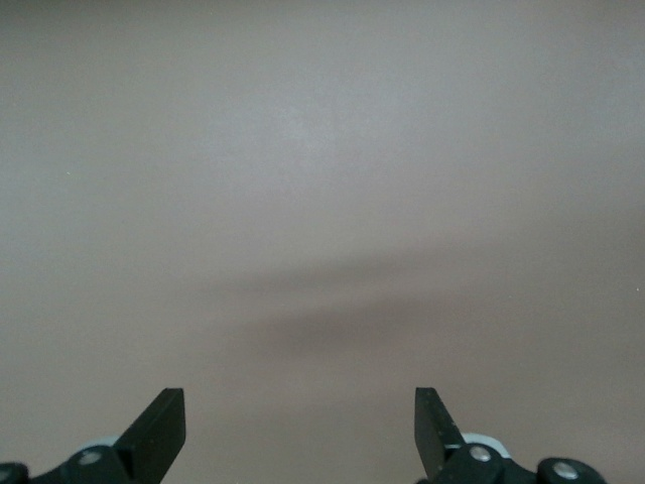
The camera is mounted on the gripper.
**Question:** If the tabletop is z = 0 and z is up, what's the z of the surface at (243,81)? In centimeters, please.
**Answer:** 0.0 cm

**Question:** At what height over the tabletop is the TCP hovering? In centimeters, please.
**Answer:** 40.4 cm

